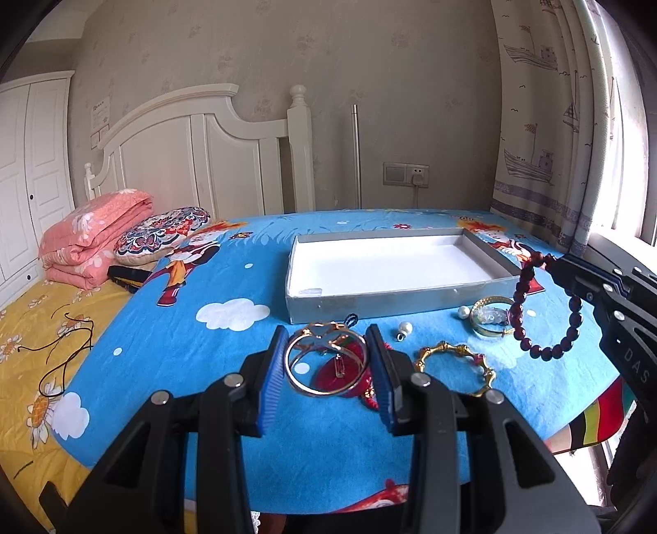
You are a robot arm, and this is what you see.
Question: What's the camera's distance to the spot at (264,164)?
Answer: 88.1 cm

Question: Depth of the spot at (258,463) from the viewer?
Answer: 12.3 cm

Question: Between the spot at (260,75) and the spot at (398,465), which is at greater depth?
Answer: the spot at (260,75)

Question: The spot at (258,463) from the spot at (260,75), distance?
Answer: 111.4 cm

